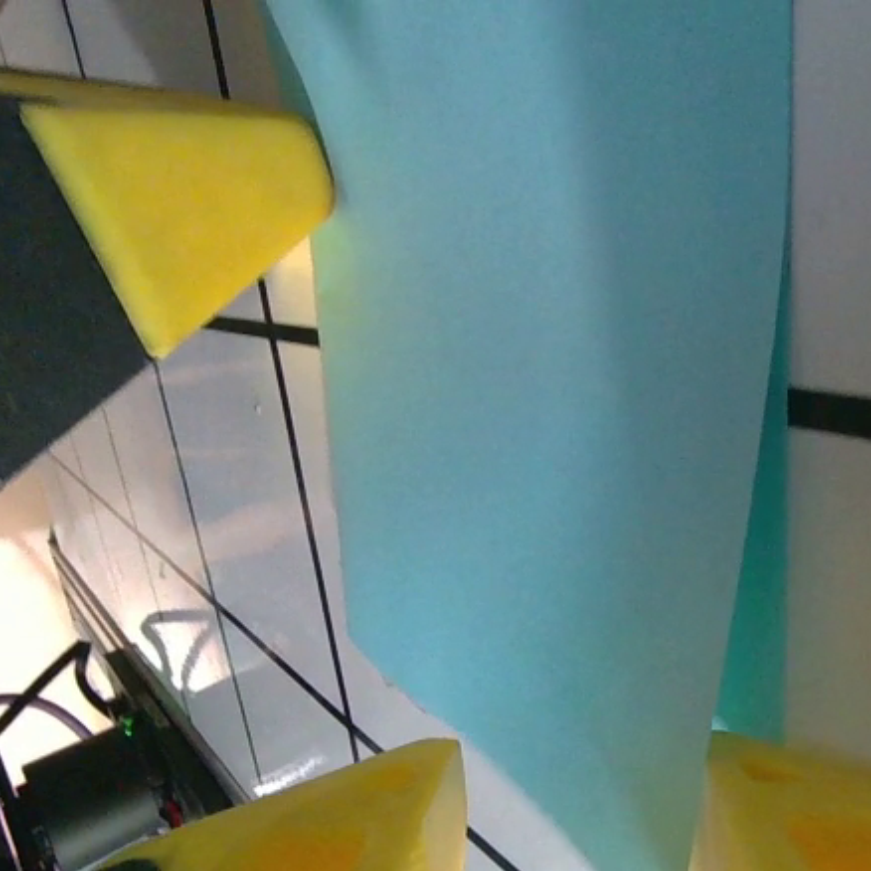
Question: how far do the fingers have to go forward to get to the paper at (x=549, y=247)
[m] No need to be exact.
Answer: 0.03 metres

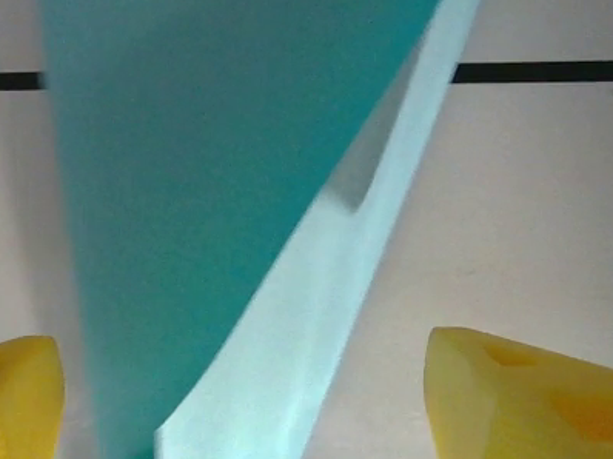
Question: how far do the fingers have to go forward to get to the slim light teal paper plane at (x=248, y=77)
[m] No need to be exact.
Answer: 0.05 metres

